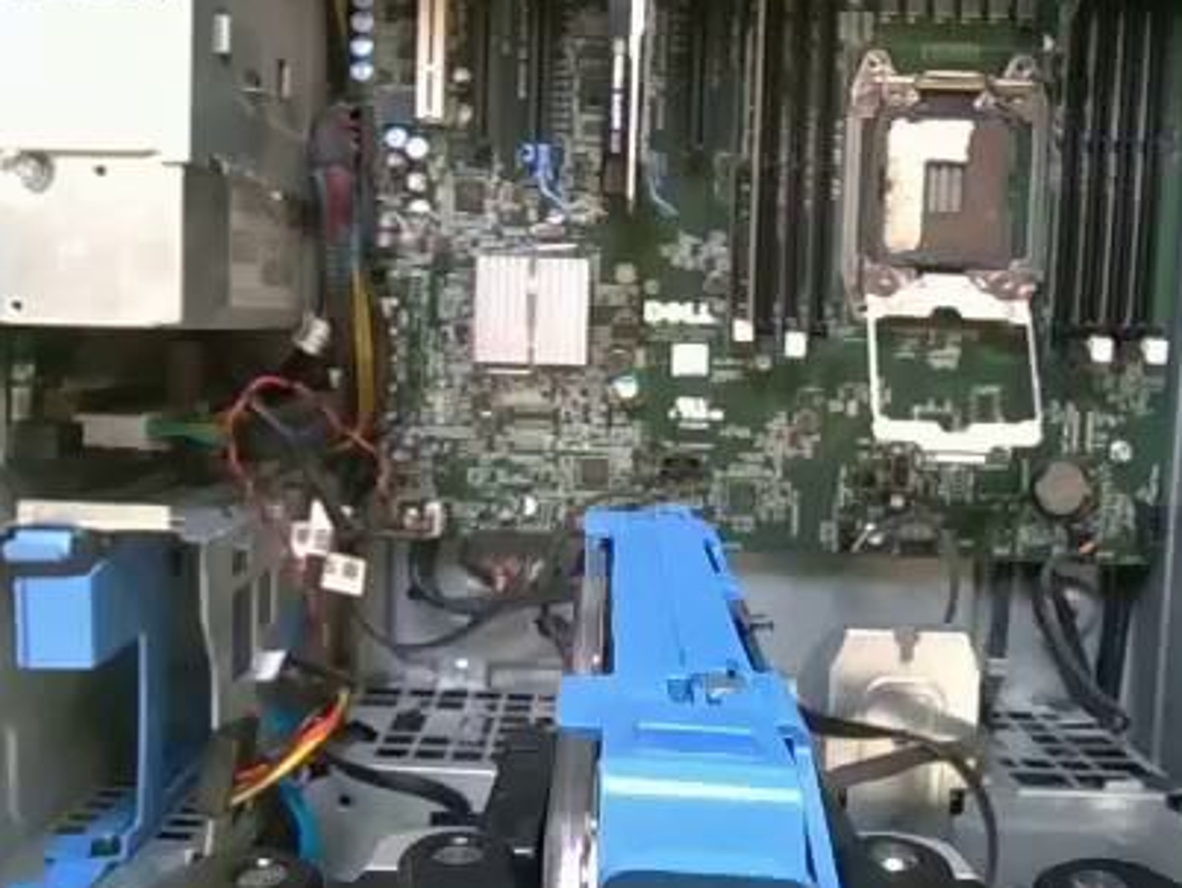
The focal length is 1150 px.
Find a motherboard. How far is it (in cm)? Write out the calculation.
Position in the image: (774, 133)
Opposite edges: (371, 122), (1173, 159)
Size in the image = √((1173 − 371)² + (159 − 122)²) = 803 px
Real size ≈ 31.0 cm
Distance from the camera = focal length × real size ÷ size in the image = 1150 × 31.0 ÷ 803 = 44.4 cm
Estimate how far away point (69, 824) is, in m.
0.383
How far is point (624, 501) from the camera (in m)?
0.457
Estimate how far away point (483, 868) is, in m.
0.097
